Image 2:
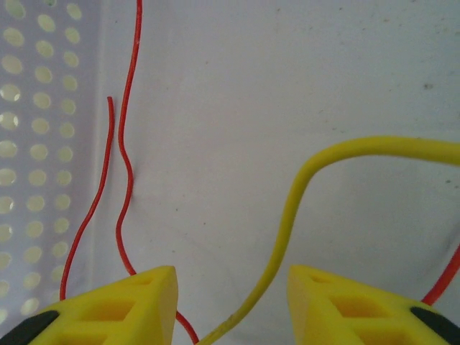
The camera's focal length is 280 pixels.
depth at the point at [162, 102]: 15.9 cm
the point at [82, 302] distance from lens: 6.9 cm
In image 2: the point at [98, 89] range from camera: 17.9 cm
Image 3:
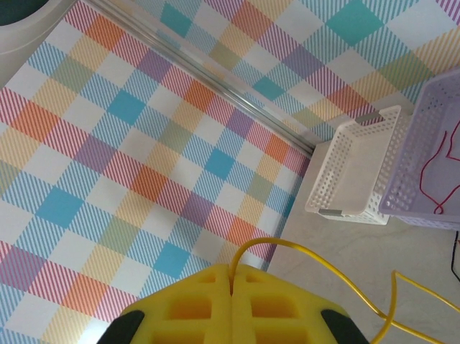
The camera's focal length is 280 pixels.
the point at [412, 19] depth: 55.0 cm
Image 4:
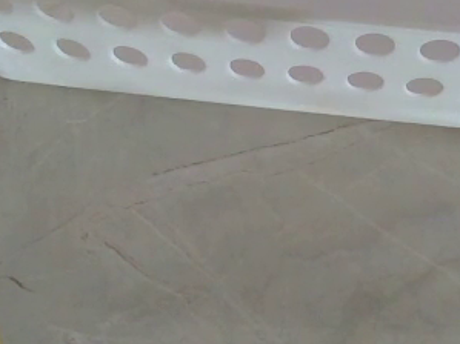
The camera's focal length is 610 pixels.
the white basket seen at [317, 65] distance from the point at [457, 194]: 5.1 cm
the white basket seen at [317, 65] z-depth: 14.0 cm
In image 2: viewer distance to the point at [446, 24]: 10.0 cm
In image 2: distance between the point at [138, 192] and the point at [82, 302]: 9.9 cm
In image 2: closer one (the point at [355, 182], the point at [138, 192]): the point at [355, 182]
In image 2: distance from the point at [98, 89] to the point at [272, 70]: 11.5 cm
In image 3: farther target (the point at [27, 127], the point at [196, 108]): the point at [196, 108]
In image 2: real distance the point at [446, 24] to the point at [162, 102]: 12.9 cm
